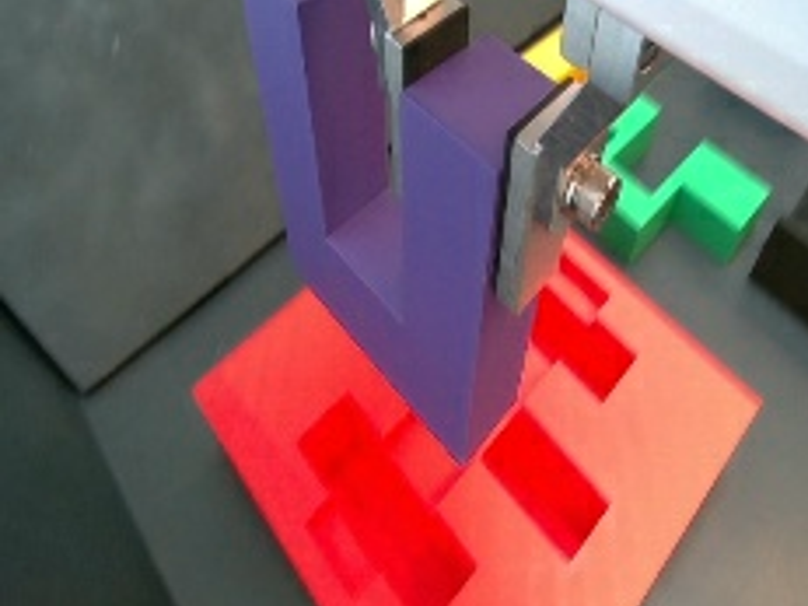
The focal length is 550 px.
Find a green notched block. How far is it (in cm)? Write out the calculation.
Location: (711, 197)
Opposite edges: (622, 261), (708, 142)
Size in the image = √((708 - 622)² + (261 - 142)²) = 147 px
True size ≈ 10.8 cm
Distance from the camera = focal length · true size / size in the image = 550 · 10.8 / 147 = 40.4 cm
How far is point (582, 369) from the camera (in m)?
0.36
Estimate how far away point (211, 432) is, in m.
0.36
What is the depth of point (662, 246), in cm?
43.1
